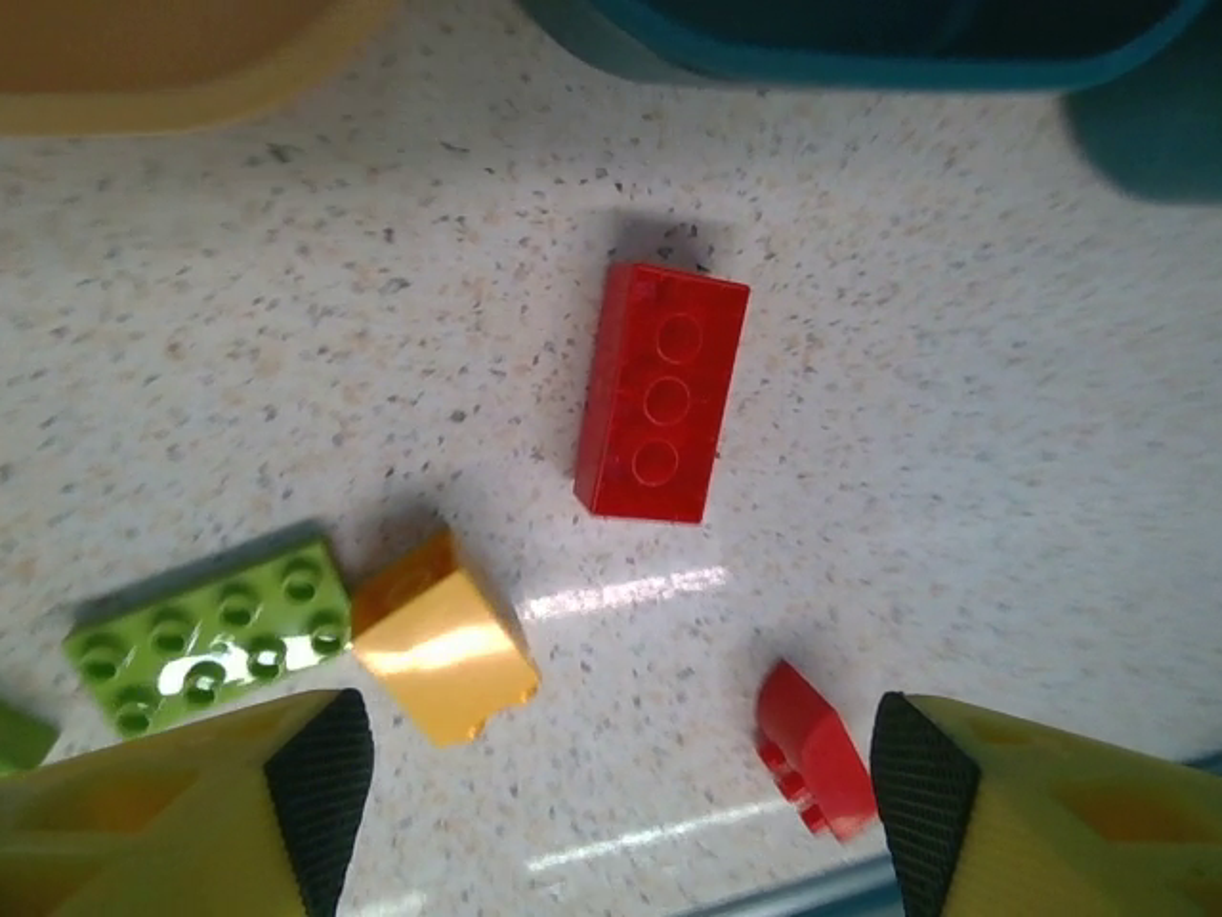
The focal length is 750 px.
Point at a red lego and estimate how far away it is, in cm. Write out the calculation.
Pixel: (673, 323)
Edges: (632, 517), (681, 272)
Size in the image = √((681 - 632)² + (517 - 272)²) = 250 px
Actual size ≈ 6.3 cm
Distance = focal length × actual size / size in the image = 750 × 6.3 / 250 = 18.9 cm
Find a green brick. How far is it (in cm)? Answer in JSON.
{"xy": [193, 650], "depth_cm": 18.1}
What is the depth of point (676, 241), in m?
0.20
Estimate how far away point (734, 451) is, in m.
0.22
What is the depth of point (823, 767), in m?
0.22
